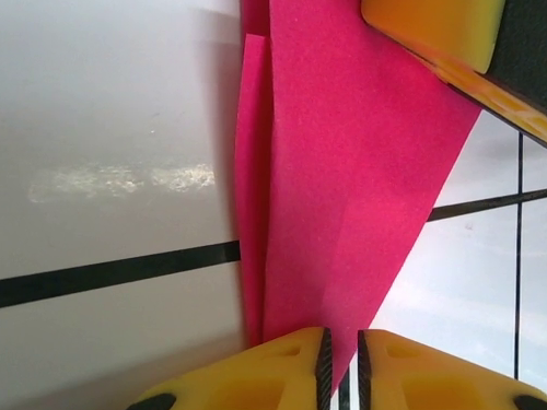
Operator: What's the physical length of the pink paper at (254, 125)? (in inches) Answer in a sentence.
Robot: A ruler laid along the pink paper at (254, 125) would read about 2.3 inches.
